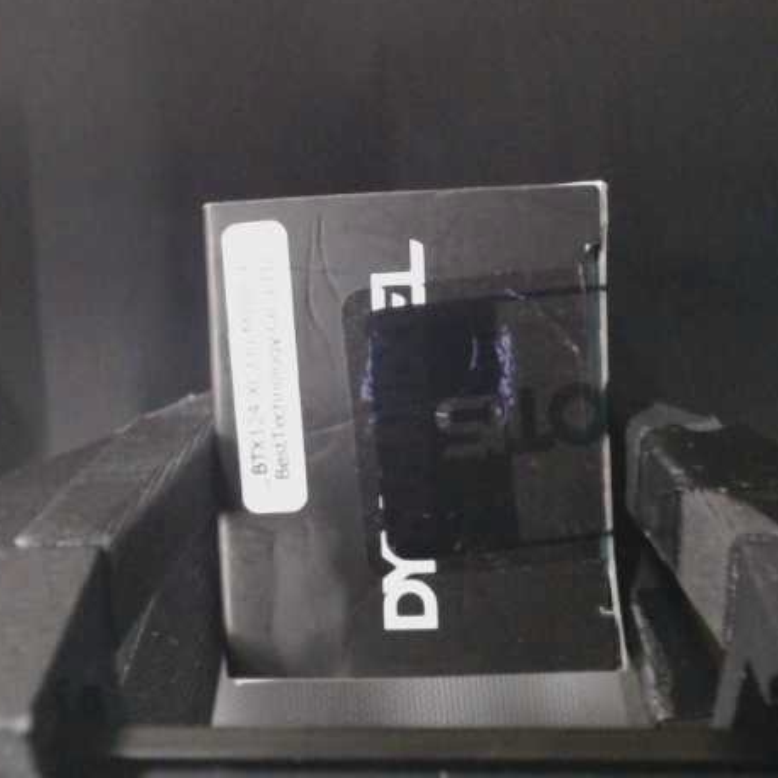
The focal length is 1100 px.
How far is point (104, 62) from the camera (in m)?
0.197
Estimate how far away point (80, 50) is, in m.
0.197
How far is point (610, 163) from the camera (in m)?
0.190
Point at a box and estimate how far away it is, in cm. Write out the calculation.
Pixel: (410, 374)
Edges: (405, 192), (423, 675)
Size in pixels = sqrt((423 - 405)**2 + (675 - 192)**2) = 483 px
True size ~ 5.6 cm
Depth = focal length * true size / size in pixels = 1100 * 5.6 / 483 = 12.8 cm
